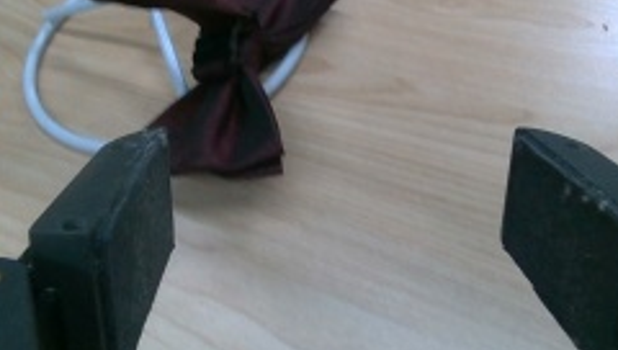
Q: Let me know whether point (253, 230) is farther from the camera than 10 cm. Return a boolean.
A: true
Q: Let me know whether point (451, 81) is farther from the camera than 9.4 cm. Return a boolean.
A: true
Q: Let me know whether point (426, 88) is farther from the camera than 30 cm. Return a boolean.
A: false
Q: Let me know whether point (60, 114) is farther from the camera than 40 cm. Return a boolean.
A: false
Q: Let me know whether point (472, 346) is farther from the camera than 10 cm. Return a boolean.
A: true
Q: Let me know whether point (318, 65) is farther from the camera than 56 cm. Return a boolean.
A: false
